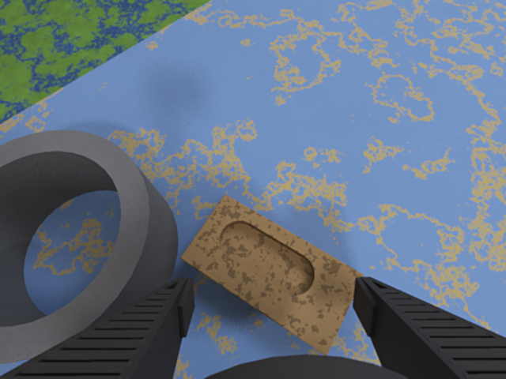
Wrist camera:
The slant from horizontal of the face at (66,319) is 0°.
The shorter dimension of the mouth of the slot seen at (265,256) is 21 mm.
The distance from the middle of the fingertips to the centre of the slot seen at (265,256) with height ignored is 20 mm.
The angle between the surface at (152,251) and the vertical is 0°.
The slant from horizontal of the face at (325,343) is 0°.
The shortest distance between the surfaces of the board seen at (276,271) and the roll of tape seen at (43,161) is 5 mm.
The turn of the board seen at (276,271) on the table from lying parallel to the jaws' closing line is 32°.
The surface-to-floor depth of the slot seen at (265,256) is 6 mm.
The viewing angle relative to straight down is 23°.
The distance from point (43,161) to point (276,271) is 131 mm.
